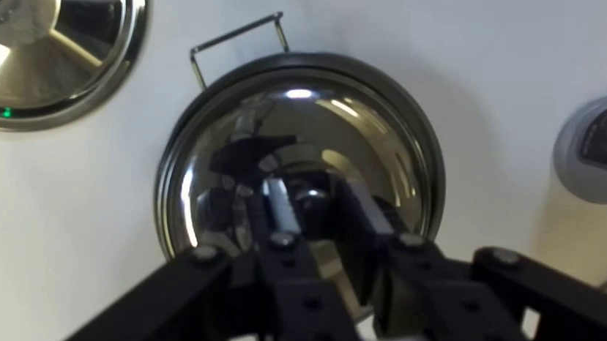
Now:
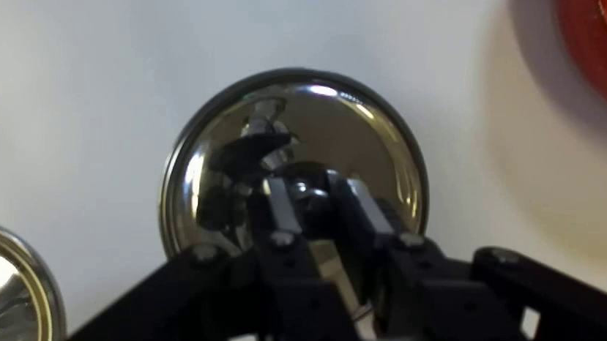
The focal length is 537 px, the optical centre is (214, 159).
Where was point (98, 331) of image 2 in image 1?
on the gripper
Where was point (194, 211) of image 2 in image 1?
moved
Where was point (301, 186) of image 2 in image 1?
moved
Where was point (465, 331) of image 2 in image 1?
on the gripper
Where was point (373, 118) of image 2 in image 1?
moved
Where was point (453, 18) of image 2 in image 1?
out of view
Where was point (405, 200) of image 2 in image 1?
moved
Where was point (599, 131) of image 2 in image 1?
out of view
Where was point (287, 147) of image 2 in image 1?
moved
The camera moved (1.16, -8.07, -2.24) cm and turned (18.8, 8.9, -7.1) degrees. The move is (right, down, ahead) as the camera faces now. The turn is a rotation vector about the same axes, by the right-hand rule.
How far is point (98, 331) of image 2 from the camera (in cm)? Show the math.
In image 1: it moves with the camera, so can't triangulate
Estimated depth ≈ 9.8 cm
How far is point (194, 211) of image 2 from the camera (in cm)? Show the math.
In image 1: it moved, so can't triangulate
Estimated depth ≈ 18.2 cm
